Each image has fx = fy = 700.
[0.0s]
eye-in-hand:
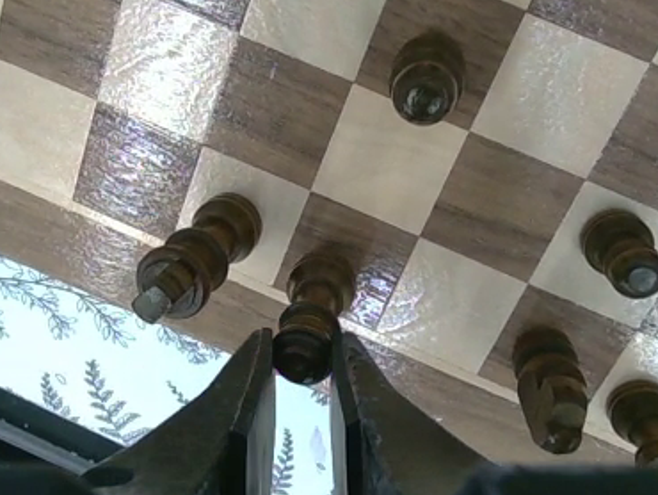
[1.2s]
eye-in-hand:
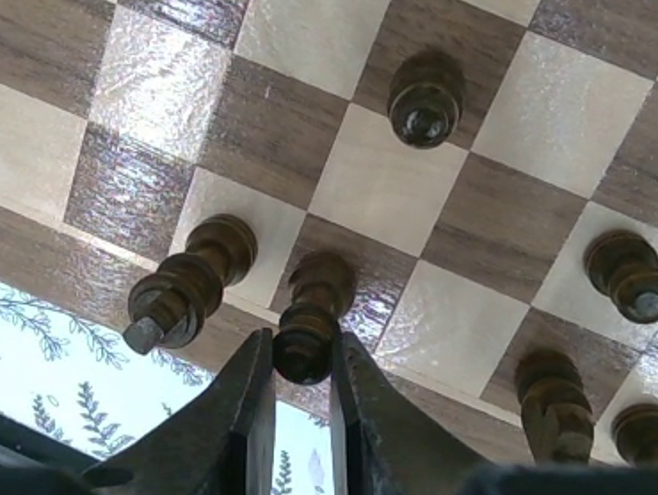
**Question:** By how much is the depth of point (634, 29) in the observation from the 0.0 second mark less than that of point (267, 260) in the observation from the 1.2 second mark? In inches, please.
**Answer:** 1.0 inches

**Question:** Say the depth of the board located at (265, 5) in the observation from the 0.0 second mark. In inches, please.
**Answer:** 6.6 inches

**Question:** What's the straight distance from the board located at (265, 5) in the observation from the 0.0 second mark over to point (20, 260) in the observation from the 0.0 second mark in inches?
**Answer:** 4.1 inches

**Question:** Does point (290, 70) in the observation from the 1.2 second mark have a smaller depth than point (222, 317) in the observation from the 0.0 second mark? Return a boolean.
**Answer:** true

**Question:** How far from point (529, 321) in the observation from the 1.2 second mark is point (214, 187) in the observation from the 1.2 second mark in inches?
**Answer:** 3.4 inches

